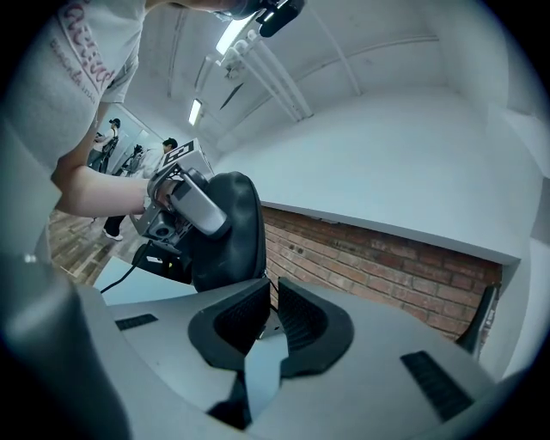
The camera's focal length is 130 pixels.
0.05 metres — is the case located at (232, 232) closer than that to the camera? Answer: No.
Let me know the depth of the point at (335, 238). Answer: That's 0.682 metres.
Which one's nearer, the point at (296, 137) or the point at (305, 265)? Answer: I'd say the point at (305, 265).
Please verify whether the lens is less than 0.24 metres from the point at (348, 264). Answer: No.
Could you figure out which of the point at (363, 216) and the point at (292, 204) is farther away? Answer: Looks like the point at (292, 204).
